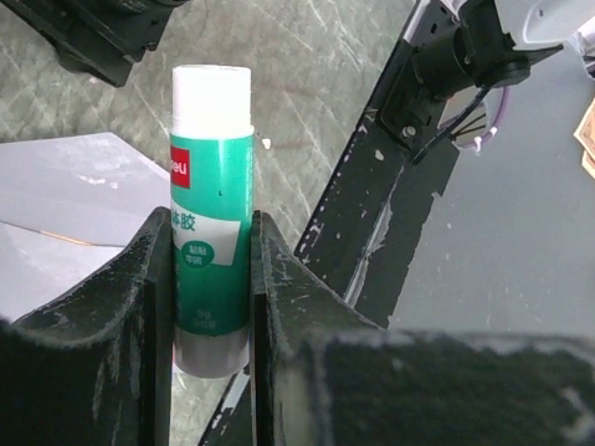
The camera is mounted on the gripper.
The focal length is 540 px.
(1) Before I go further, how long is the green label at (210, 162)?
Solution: 46 mm
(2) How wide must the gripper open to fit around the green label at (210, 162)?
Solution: 17 mm
